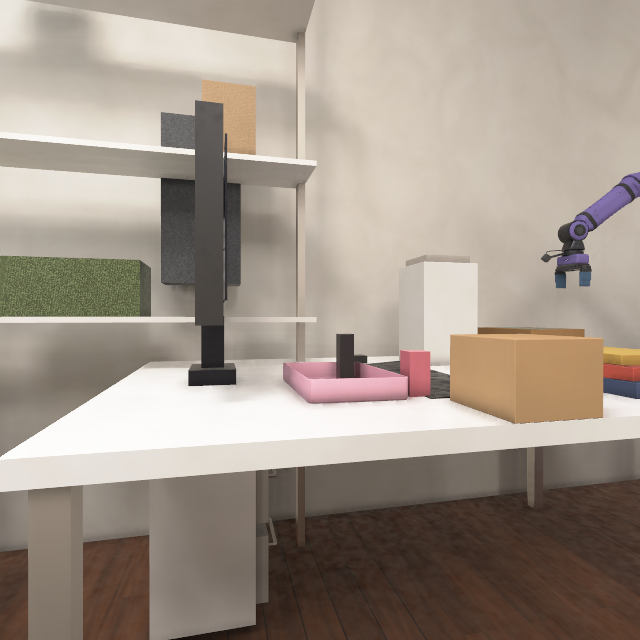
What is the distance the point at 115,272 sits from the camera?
1.31 m

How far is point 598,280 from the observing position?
90.28 inches

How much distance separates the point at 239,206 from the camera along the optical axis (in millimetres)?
1659

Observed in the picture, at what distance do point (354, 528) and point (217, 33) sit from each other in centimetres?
223.3

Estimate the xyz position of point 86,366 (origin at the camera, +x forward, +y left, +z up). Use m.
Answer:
(1.695, 0.951, -0.189)

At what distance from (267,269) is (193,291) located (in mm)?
334

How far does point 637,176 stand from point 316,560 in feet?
6.00

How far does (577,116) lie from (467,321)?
5.121ft

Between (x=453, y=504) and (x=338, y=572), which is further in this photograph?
(x=453, y=504)

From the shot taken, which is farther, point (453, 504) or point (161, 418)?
point (453, 504)

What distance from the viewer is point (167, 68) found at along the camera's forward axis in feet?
5.78

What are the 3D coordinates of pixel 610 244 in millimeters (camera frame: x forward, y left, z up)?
(2311, -1613, 419)

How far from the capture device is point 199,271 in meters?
0.80

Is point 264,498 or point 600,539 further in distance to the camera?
point 600,539

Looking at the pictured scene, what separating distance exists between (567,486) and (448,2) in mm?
2583

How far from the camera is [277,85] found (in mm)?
1872

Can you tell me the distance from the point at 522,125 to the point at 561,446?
1716 millimetres

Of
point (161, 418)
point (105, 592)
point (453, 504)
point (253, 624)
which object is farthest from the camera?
point (453, 504)

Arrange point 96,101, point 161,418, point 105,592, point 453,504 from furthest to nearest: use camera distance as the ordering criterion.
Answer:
point 453,504 → point 96,101 → point 105,592 → point 161,418

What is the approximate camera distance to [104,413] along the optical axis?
2.492ft

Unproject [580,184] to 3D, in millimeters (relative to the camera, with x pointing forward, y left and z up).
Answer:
(2262, -1416, 736)

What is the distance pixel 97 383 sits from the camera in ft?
5.59

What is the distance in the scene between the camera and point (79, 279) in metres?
1.29
